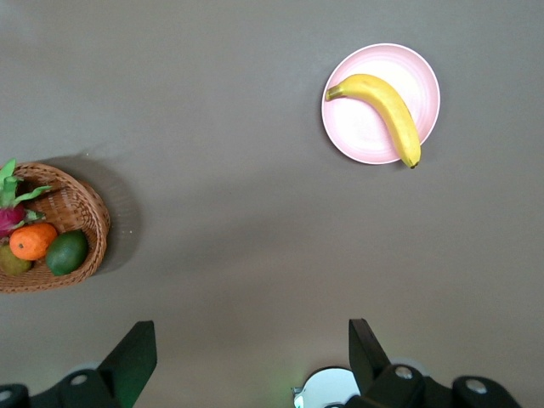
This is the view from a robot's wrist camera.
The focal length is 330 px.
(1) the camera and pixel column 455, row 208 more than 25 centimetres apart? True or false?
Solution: True
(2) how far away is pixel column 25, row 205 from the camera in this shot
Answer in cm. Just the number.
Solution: 63.2
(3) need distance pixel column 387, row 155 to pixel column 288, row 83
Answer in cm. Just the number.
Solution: 21.7
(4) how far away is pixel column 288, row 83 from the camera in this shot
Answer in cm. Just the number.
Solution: 58.0
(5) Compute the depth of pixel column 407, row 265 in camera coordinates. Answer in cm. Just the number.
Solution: 64.9
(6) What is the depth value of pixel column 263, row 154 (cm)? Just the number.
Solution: 61.3
